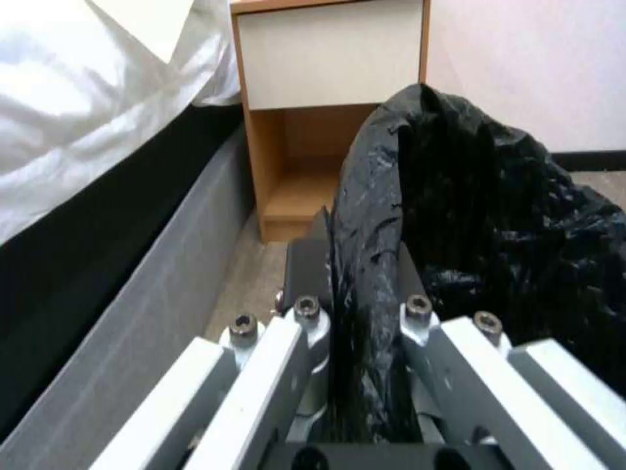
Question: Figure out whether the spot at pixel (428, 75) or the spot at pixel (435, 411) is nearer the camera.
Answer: The spot at pixel (435, 411)

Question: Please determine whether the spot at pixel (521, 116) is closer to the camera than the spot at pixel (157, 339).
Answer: No

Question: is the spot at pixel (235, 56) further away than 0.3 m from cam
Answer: Yes

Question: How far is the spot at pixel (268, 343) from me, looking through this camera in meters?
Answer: 0.081 m

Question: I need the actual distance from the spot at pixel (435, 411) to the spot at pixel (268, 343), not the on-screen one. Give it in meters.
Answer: 0.047 m

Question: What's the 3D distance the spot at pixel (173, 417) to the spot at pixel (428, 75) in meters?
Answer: 1.029 m

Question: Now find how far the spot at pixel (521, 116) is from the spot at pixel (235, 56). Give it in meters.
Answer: 0.837 m

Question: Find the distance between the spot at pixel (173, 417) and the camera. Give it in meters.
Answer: 0.066 m

